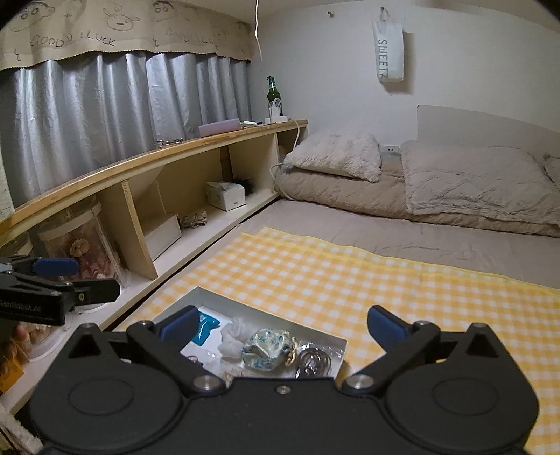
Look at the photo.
Camera-to-point (209, 269) range, in centimeters? 64.3
Need depth of point (291, 54) from the camera. I need it in centimeters. 109.6
Which is at a greater distance from the camera, point (419, 196) or point (229, 179)? point (229, 179)
Which is at less depth: point (363, 178) or point (224, 119)? point (363, 178)
Please report the distance between the lens and point (175, 151). I need it in centimeters. 56.7
Can you measure point (419, 196) to point (229, 179), in centimeters? 82.4
